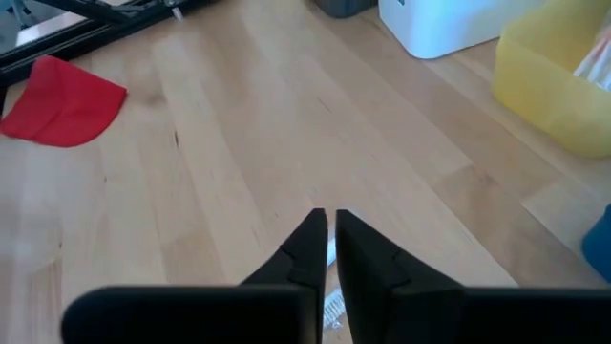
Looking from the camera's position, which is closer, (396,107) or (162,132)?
(396,107)

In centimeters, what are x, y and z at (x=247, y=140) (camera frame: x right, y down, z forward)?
(-6.1, -3.2, 33.2)

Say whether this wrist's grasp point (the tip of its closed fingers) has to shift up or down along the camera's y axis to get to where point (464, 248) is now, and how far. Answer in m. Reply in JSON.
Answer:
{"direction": "down", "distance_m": 0.040}

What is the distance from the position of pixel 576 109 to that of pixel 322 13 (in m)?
0.329

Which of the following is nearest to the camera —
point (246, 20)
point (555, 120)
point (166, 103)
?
point (555, 120)

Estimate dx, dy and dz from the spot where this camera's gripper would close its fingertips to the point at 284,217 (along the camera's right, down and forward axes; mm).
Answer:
(-28, 23, 165)

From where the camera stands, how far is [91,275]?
0.906ft

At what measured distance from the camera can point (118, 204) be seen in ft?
1.036

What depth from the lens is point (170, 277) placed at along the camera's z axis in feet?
0.859

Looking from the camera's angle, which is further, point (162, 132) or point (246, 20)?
point (246, 20)

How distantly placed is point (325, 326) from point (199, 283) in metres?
0.109

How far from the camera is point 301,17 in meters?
0.447

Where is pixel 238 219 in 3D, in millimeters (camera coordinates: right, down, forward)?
(-60, 44, 281)

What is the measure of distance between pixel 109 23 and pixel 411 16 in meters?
0.466

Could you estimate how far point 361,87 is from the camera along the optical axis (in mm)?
346

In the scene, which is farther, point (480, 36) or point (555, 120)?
point (480, 36)

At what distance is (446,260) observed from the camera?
0.230m

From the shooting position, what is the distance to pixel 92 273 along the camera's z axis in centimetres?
27.7

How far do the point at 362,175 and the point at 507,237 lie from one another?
122 millimetres

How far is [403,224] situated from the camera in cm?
25.1

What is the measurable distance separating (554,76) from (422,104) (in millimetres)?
109

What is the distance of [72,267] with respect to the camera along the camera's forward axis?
0.934 ft

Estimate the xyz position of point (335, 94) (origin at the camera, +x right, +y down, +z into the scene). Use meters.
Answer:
(0.035, -0.086, 0.348)

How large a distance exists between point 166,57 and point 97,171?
0.199m

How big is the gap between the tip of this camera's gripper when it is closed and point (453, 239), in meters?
0.169

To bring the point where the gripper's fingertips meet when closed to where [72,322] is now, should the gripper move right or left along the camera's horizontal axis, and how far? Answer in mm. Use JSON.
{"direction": "left", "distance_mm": 36}

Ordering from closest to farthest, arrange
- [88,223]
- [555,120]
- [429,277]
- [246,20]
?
[429,277] → [555,120] → [88,223] → [246,20]
